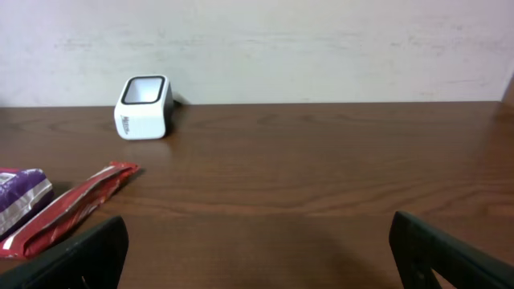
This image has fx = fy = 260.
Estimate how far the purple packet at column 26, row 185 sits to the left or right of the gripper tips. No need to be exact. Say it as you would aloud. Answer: left by twenty-seven centimetres
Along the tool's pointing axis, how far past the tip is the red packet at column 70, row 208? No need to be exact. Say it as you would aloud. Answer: sixteen centimetres
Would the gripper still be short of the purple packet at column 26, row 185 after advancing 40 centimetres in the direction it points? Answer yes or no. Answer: no
